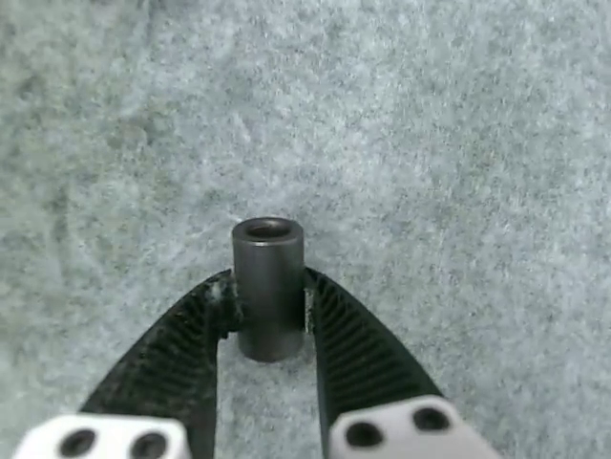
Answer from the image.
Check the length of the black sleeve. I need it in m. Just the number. 0.04
